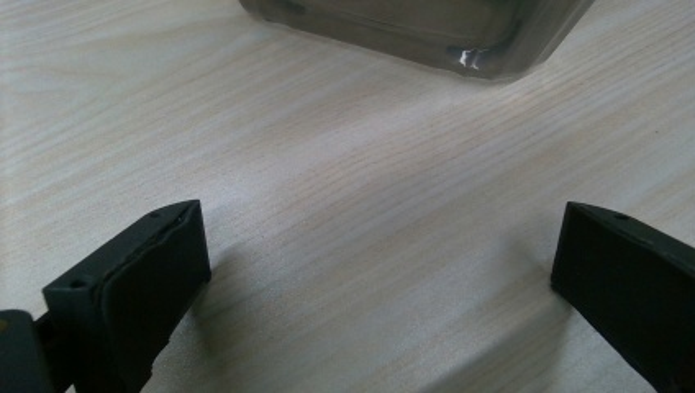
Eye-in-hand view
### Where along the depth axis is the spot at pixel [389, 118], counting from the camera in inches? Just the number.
4.9

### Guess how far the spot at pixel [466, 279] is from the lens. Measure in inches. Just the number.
4.1

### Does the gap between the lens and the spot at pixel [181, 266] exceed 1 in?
Yes

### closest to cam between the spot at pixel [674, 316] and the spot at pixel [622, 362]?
spot at pixel [674, 316]

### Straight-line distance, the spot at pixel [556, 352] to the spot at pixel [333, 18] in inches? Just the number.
5.5

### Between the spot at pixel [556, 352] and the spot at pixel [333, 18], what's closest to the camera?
spot at pixel [556, 352]

